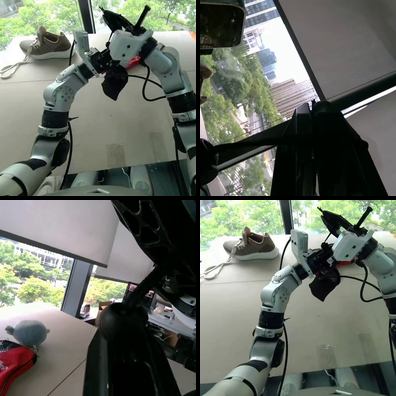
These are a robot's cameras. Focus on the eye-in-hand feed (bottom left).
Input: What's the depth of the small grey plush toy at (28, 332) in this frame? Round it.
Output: I'd estimate 15 in.
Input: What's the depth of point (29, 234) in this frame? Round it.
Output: I'd estimate 24 in.
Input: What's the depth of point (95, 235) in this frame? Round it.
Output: I'd estimate 37 in.
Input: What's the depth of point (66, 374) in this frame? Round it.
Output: I'd estimate 14 in.
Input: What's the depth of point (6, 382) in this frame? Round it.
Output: I'd estimate 11 in.
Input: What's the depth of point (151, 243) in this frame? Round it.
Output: I'd estimate 3 in.
